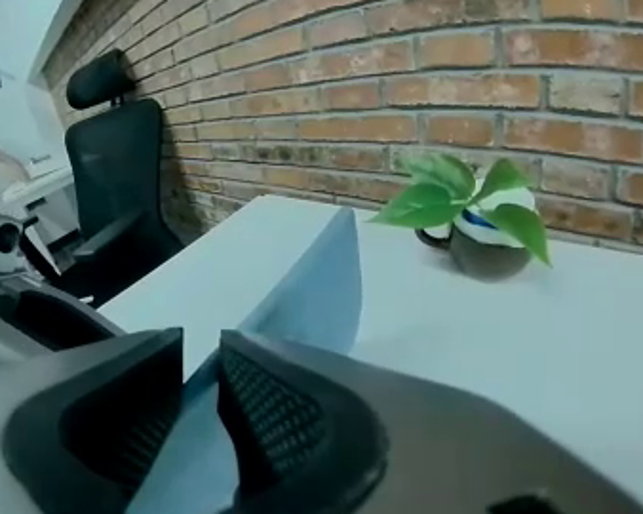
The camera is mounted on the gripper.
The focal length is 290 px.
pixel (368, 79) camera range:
0.450 m
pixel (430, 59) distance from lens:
0.391 m
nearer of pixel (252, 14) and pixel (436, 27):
pixel (436, 27)
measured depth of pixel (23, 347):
0.073 m
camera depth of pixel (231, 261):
0.396 m
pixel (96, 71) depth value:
0.651 m
